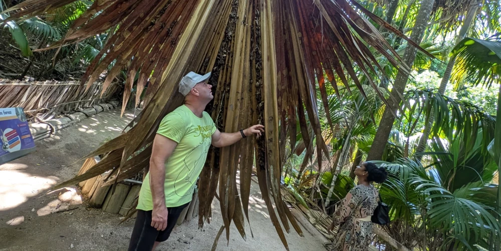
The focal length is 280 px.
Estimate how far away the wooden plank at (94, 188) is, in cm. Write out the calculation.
Edge pixels: (101, 176), (87, 197)
Physical size ≈ 23.6 cm
Apparent size = √((101 - 87)² + (197 - 176)²) = 25 px
Depth = focal length × physical size / apparent size = 280 × 23.6 / 25 = 264.3 cm
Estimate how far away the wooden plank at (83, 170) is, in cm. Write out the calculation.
Edge pixels: (96, 156), (79, 186)
Physical size ≈ 35.6 cm
Apparent size = √((96 - 79)² + (186 - 156)²) = 34 px
Depth = focal length × physical size / apparent size = 280 × 35.6 / 34 = 293.2 cm
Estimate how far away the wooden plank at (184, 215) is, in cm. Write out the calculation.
Edge pixels: (190, 202), (179, 225)
Physical size ≈ 24.1 cm
Apparent size = √((190 - 179)² + (225 - 202)²) = 25 px
Depth = focal length × physical size / apparent size = 280 × 24.1 / 25 = 269.9 cm
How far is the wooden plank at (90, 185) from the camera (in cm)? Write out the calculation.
Edge pixels: (98, 175), (83, 194)
Physical size ≈ 23.4 cm
Apparent size = √((98 - 83)² + (194 - 175)²) = 24 px
Depth = focal length × physical size / apparent size = 280 × 23.4 / 24 = 273.0 cm
